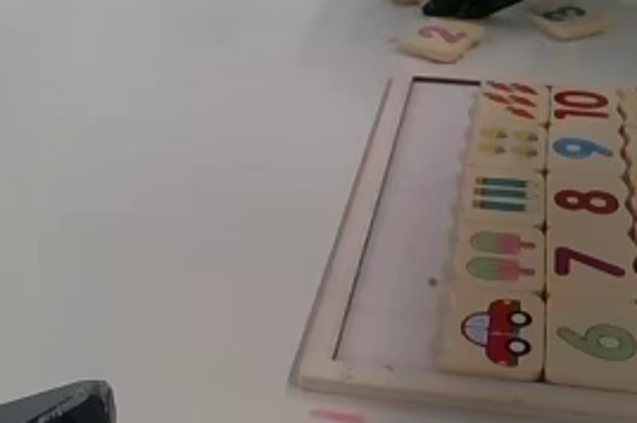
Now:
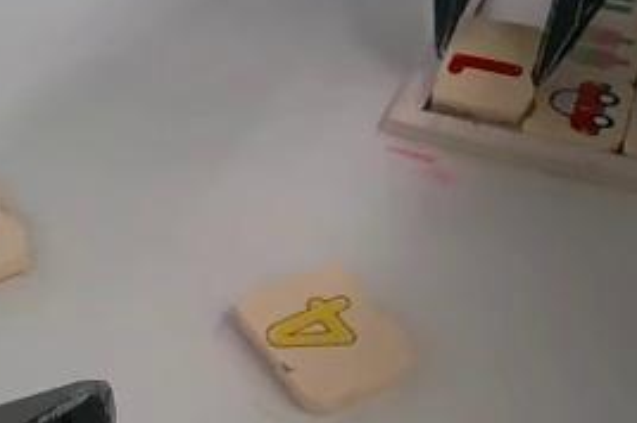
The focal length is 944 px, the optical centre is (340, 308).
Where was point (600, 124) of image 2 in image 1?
[517, 351]
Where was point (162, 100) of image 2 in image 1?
hidden
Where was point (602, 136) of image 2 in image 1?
[522, 364]
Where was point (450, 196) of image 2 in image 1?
out of view
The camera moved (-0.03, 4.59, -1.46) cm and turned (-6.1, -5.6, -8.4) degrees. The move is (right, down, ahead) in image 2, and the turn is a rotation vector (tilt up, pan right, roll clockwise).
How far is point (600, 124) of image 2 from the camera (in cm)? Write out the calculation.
Match in image 1: (517, 351)
Lens distortion: small
Without the rotation = (517, 351) rotated by (6.1, 5.6, 8.4) degrees = (613, 283)
Disparity in y = 283 - 124 = 159 px
Pixels from centre = 283 - 308 = -25 px
Depth = (focal length * move down - pixels from centre * move ahead) / disparity = (944 * 4.59 - (-25) * (-1.46)) / 159 = (4332.96 - 36.5) / 159 = 4296.46 / 159 = 27.0 cm
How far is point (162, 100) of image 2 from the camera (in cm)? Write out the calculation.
Match in image 1: hidden, so can't triangulate
Depth: about 28.2 cm
